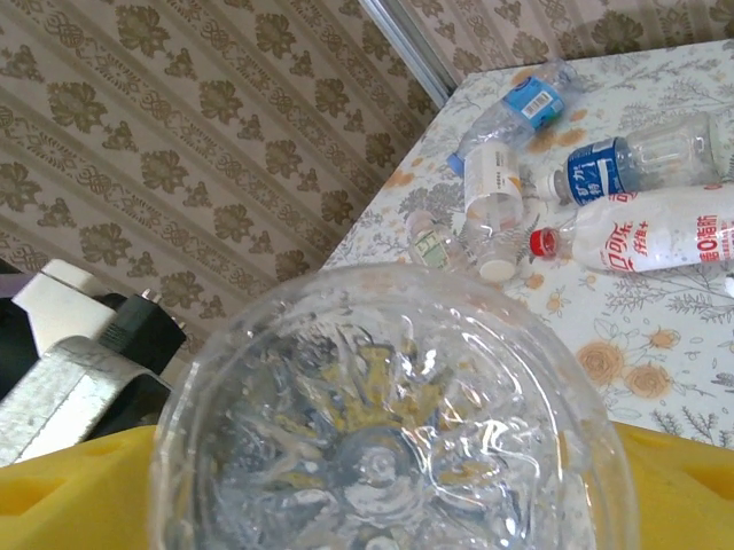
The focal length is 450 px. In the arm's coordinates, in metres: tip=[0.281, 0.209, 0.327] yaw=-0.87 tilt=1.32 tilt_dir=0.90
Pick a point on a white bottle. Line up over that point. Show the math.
White bottle: at (642, 235)
Where the gripper would land: below the picture
Gap right in the picture: about 0.091 m
Gap up in the picture: about 0.253 m
Picture right, in the arm's axes = (cos(yaw), sin(yaw)) = (cos(-0.87), sin(-0.87)) = (0.645, -0.764)
Picture up, in the arm's axes = (-sin(yaw), cos(yaw)) = (0.764, 0.645)
Move = gap right * picture right + gap up * picture up = 0.091 * (0.645, -0.764) + 0.253 * (0.764, 0.645) = (0.252, 0.094) m
New position = tip + move = (0.281, 0.209) + (0.252, 0.094) = (0.533, 0.303) m
Distance to move = sqrt(0.252^2 + 0.094^2) = 0.269 m
Lined up already (within 0.02 m)? 0.269 >= 0.02, so no
